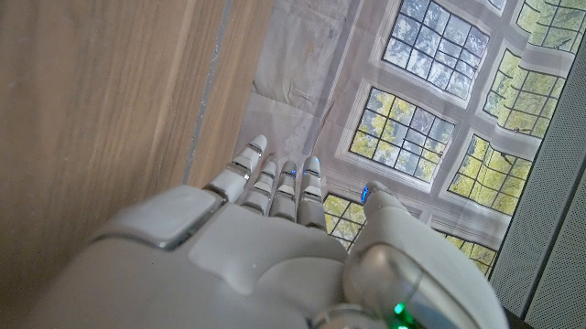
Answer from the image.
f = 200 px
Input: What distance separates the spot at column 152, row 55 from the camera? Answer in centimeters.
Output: about 15.5cm
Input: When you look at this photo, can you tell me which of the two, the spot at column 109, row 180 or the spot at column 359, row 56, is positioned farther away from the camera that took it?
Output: the spot at column 359, row 56
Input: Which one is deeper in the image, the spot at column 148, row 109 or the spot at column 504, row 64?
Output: the spot at column 504, row 64
